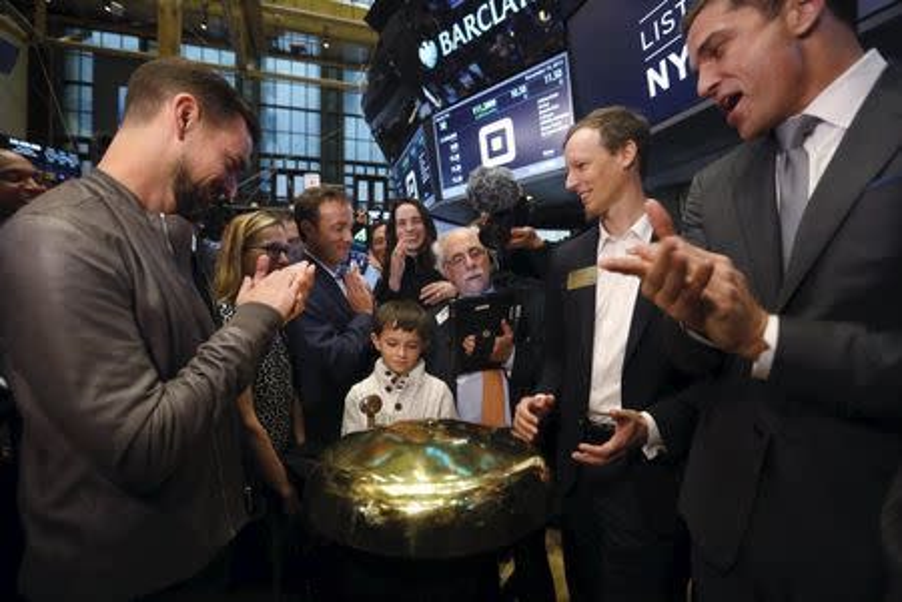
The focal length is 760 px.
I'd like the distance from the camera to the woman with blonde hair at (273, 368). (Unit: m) 2.263
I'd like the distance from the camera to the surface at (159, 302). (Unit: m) 1.400
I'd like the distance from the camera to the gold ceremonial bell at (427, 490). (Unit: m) 1.492
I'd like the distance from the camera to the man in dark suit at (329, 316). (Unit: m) 2.565
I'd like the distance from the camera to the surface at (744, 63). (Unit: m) 1.351
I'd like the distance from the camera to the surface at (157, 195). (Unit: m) 1.498
